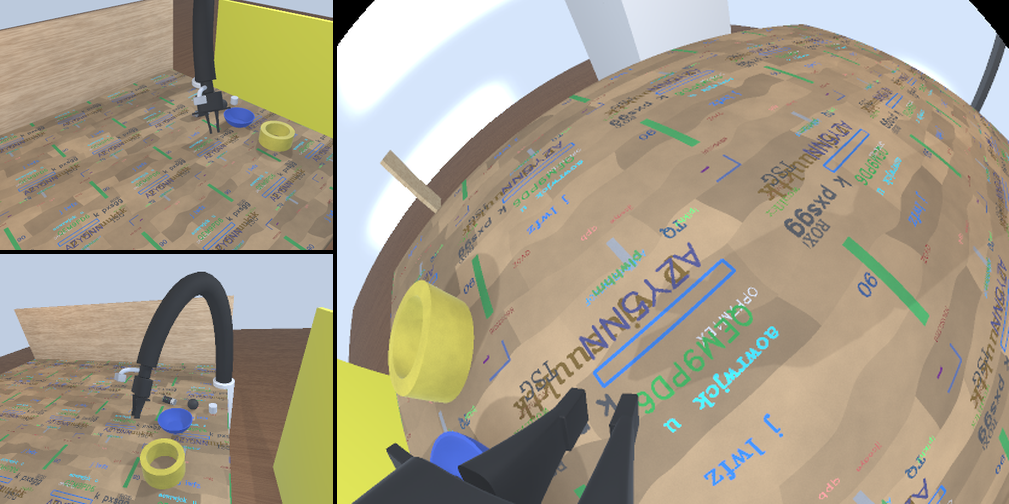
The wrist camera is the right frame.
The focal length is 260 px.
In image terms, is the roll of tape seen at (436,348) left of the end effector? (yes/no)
Yes
